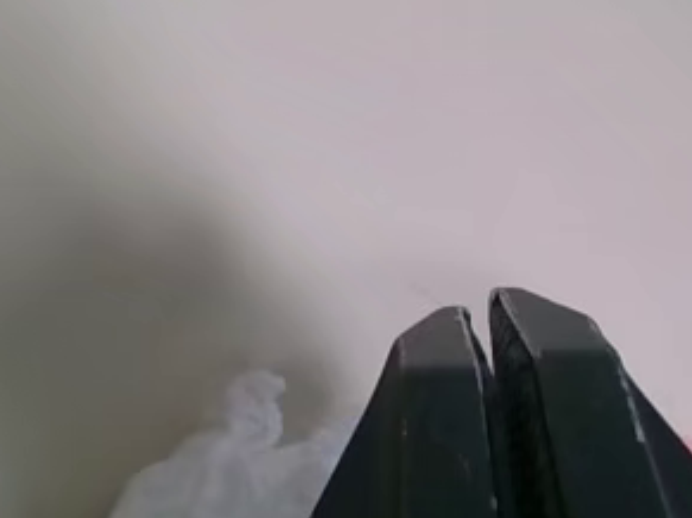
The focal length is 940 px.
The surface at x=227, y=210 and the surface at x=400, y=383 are 11.8 centimetres apart.
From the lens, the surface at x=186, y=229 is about 17.9 centimetres away.
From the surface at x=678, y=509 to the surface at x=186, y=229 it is 12.9 centimetres.
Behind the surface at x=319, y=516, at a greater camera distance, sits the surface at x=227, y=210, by 12.1 centimetres.
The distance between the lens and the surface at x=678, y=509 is 6.3 centimetres.
